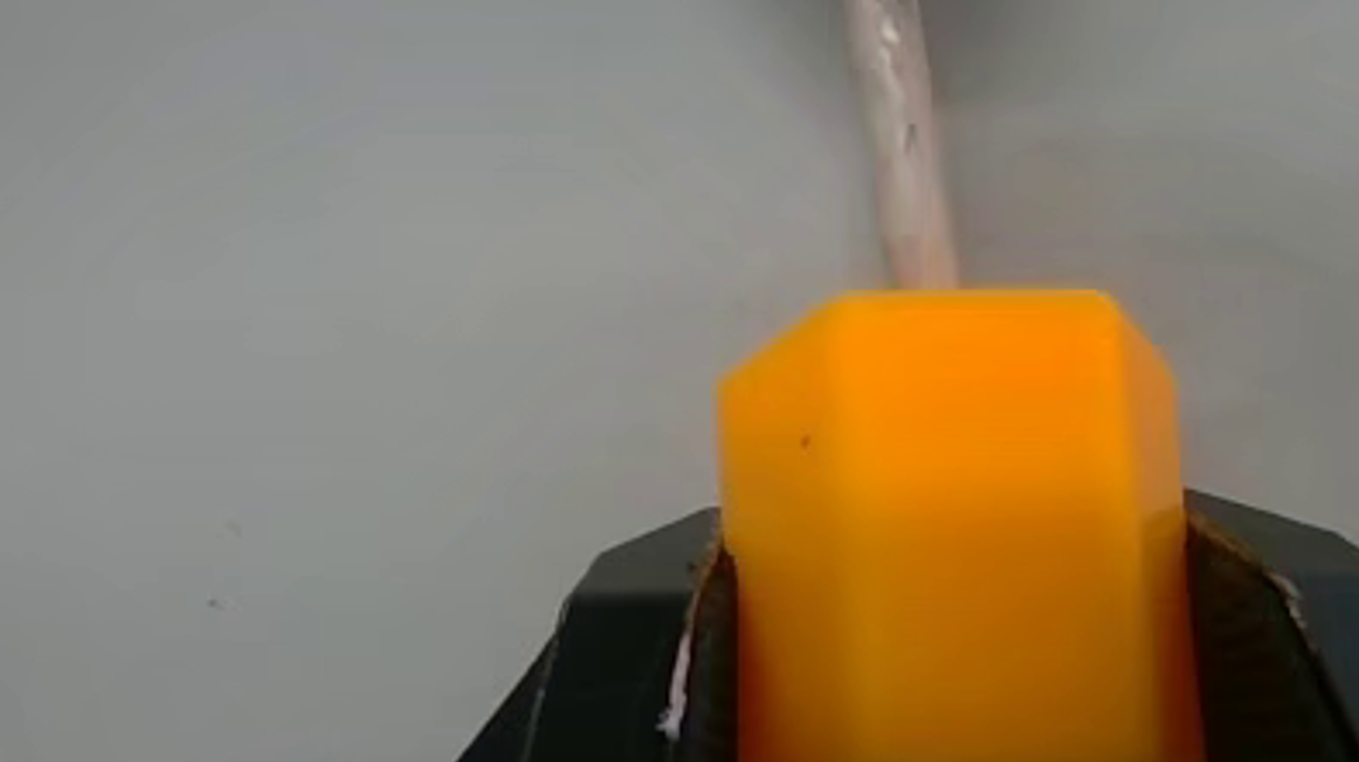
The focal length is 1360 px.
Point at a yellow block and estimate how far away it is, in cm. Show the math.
Pixel: (946, 532)
Edges: (734, 560), (1185, 529)
Span in pixels = sqrt((1185 - 734)**2 + (560 - 529)**2) = 452 px
Actual span ~ 2.8 cm
Depth = focal length * actual span / span in pixels = 1360 * 2.8 / 452 = 8.4 cm
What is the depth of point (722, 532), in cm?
8.8
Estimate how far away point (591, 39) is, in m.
0.117
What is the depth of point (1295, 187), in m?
0.110
